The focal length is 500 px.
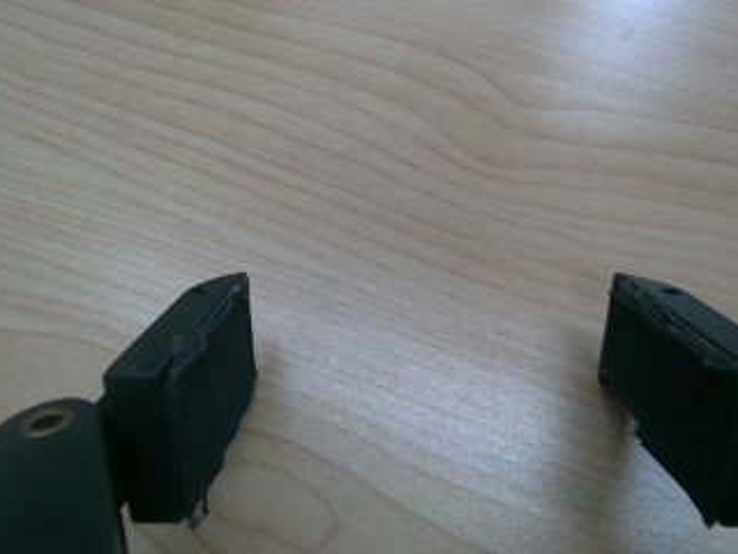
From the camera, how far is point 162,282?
11.7cm

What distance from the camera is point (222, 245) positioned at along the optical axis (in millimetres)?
122

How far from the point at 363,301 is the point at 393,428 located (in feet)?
0.096

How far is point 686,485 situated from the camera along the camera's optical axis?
0.070 metres

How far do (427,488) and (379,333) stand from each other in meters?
0.033

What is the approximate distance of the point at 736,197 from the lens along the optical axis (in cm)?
12.4

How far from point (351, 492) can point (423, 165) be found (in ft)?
0.269

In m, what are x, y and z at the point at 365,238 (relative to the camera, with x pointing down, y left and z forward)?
(-0.009, 0.001, 0.122)

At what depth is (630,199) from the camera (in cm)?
12.5

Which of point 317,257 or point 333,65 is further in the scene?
point 333,65

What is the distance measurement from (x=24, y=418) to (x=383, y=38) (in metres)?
0.141

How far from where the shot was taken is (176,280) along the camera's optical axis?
0.117 meters

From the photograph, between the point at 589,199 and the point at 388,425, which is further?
the point at 589,199

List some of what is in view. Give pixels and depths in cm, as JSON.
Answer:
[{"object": "bare worktop", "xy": [416, 174], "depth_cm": 13.1}]

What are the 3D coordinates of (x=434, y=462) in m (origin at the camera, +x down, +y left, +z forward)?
(0.036, -0.013, 0.096)

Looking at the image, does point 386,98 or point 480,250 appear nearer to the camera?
point 480,250

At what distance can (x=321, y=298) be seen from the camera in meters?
0.115

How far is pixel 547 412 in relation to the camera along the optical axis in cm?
10.0
